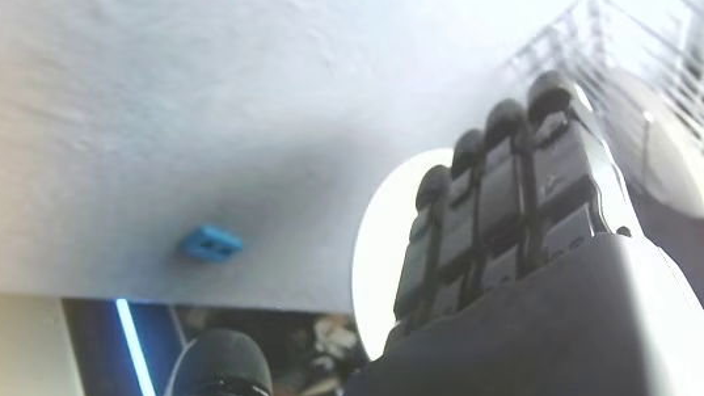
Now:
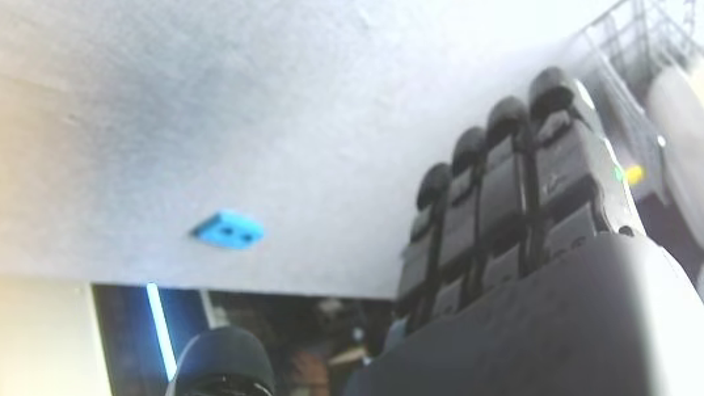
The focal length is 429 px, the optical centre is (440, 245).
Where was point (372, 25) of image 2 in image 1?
[334, 61]
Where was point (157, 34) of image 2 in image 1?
[158, 73]
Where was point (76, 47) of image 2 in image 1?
[91, 85]
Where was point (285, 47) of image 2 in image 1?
[261, 81]
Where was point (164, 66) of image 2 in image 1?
[162, 98]
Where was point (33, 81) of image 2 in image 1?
[53, 113]
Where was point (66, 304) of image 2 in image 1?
[42, 335]
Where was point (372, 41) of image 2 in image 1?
[334, 74]
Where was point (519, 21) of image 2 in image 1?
[456, 55]
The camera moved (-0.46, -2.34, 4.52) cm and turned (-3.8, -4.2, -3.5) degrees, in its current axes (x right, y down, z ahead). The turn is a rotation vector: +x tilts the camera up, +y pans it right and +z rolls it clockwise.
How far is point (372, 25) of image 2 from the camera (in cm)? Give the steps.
In image 1: (334, 61)
Lens distortion: small
Corrected for the turn = (334, 61) rotated by (3.8, 4.2, 3.5) degrees = (376, 24)
Shift in x = 376 - 372 = 4 px, too small to triangulate
Estimated depth: about 22.4 cm
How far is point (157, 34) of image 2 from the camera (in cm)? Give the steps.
In image 1: (158, 73)
Lens distortion: small
Corrected for the turn = (158, 73) rotated by (3.8, 4.2, 3.5) degrees = (205, 31)
Shift in x = 205 - 157 = 48 px
Pixels from centre = 205 - 440 = -235 px
Depth = (focal length * move right - pixels from centre * move ahead) / shift = (429 * (-0.46) - (-235) * 4.52) / 48 = (-197.34 - (-1062.2)) / 48 = 864.86 / 48 = 18.0 cm
